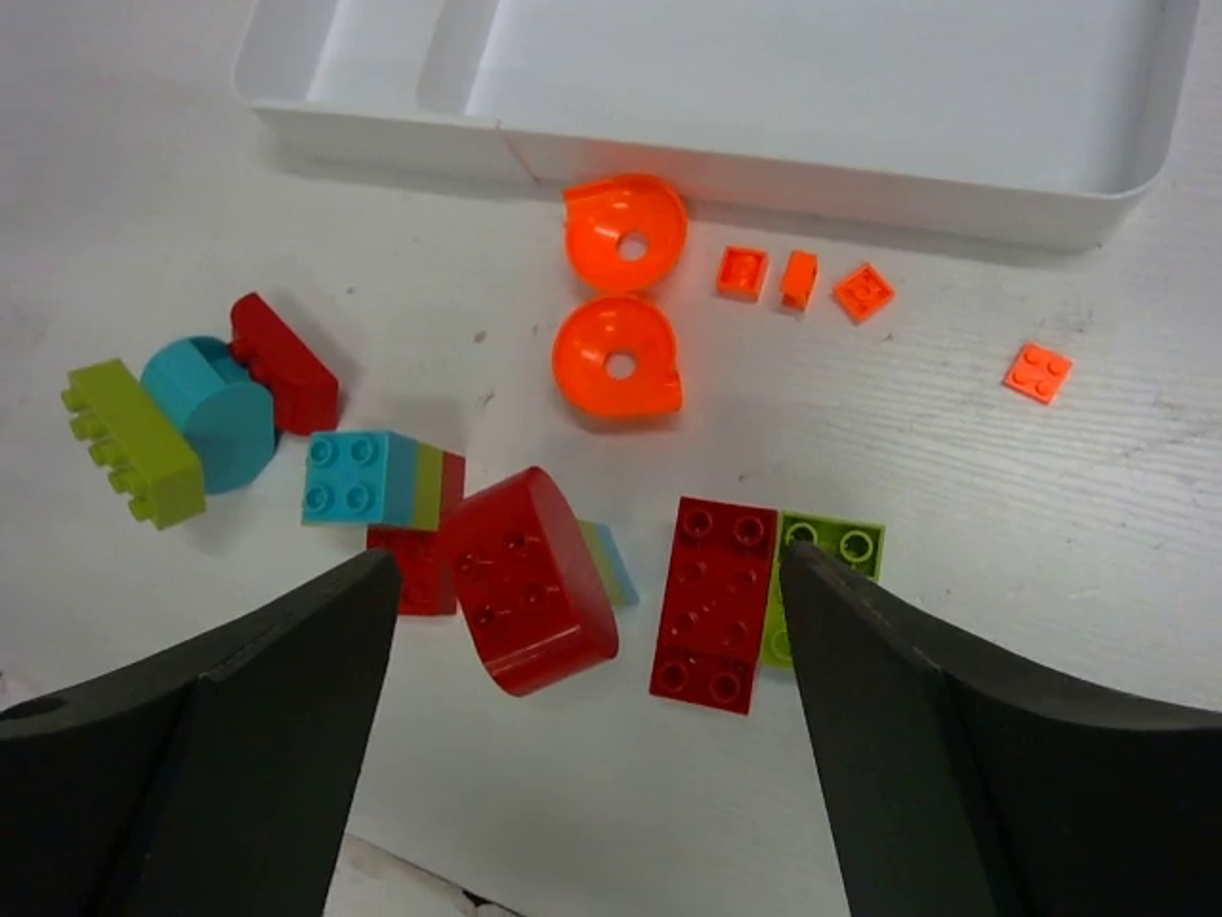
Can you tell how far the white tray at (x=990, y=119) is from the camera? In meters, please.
0.270 meters.
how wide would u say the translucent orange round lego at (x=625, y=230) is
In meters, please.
0.047 meters.
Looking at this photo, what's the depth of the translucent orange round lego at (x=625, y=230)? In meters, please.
0.293 meters.
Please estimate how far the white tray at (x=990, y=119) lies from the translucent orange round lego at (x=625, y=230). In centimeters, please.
13.8 centimeters.
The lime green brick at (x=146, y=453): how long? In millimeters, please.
70 millimeters.
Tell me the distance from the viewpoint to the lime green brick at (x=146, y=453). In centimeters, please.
27.3 centimeters.
